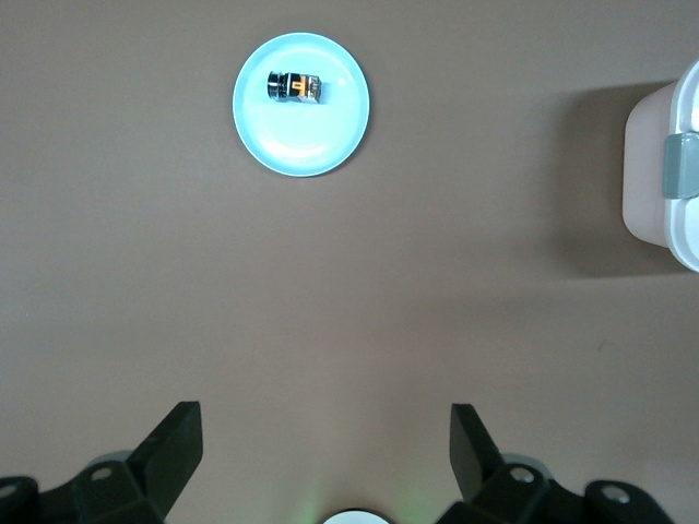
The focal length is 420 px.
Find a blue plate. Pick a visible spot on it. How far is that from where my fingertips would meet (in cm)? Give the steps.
Where the fingertips would meet: at (326, 426), depth: about 16.4 cm
Blue plate: at (299, 139), depth: about 58.7 cm
Forward = object depth - fingertip depth = 58.7 - 16.4 = 42.3 cm
Right of the fingertips: about -6.3 cm
Down from the fingertips: about -23.9 cm
Total distance = sqrt(forward^2 + right^2 + down^2) = sqrt(42.3^2 + (-6.3)^2 + (-23.9)^2) = 49.0 cm
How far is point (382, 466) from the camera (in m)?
0.673
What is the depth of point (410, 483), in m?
0.675
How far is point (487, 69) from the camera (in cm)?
56.0
